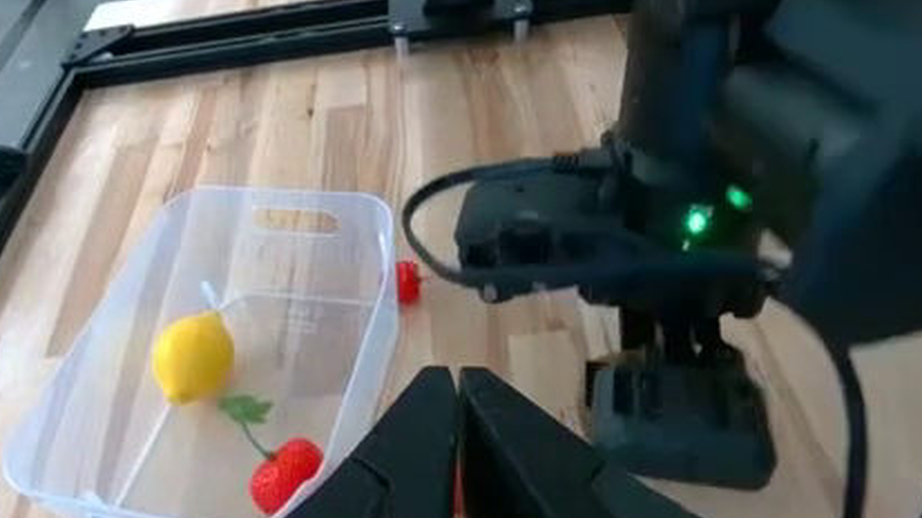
Input: With pixel x growing to the right, is the strawberry near column 284, row 472's x-coordinate larger or smaller than the gripper's in the camera image?
Output: Smaller
Input: If a marble started at the lemon near column 195, row 356 and rolled straight toward the right edge of the photo, would it cross the photo's centre line?
Output: Yes
Input: In a coordinate system for this image where y increases upward, would the strawberry near column 284, row 472 get a lower y value than the lemon near column 195, row 356?
Output: Yes
